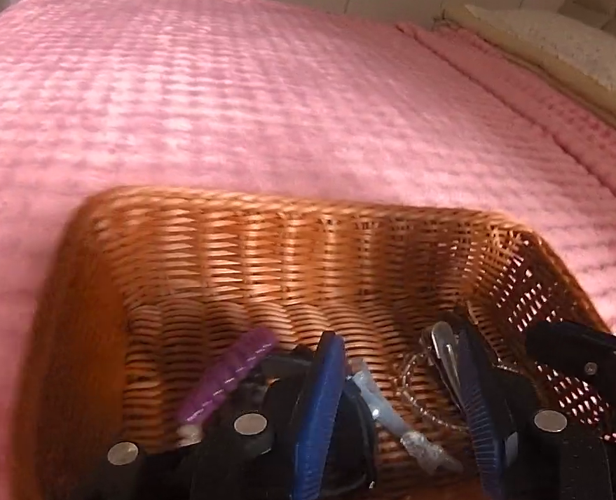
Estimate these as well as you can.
- What's the range from the camera to pixel <127, 312>, in cm?
- 22.3 cm
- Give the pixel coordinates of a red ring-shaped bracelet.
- not visible
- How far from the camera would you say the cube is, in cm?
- not visible
- Which is at a greater distance from the camera, pixel <506, 95> or the translucent pale-blue hair clip?
- pixel <506, 95>
- Identify the one closer to the camera: pixel <148, 110> or the brown woven wicker basket seen at <292, 235>.
- the brown woven wicker basket seen at <292, 235>
- what's the real distance pixel <334, 209> to pixel <103, 281>
Measure in cm.
- 13.5 cm
